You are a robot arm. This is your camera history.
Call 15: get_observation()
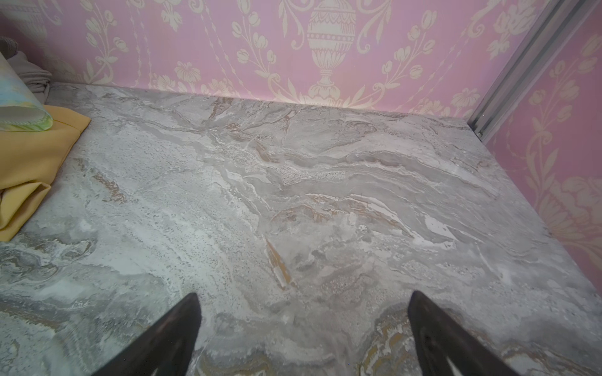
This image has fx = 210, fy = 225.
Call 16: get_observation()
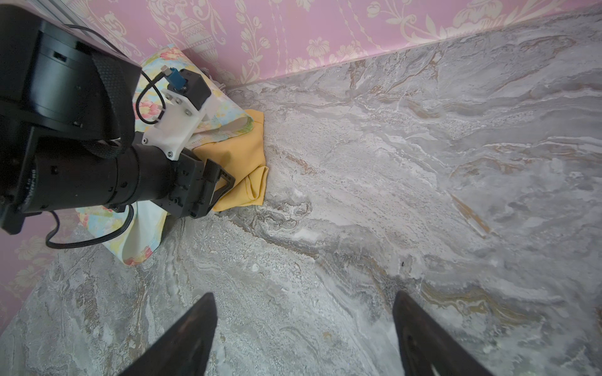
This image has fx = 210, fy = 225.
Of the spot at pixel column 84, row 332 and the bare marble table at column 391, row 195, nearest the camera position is the bare marble table at column 391, row 195.
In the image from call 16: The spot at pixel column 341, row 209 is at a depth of twenty-eight centimetres.
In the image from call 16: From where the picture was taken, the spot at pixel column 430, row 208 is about twenty-four centimetres away.
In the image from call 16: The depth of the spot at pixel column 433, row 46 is thirty-seven centimetres.
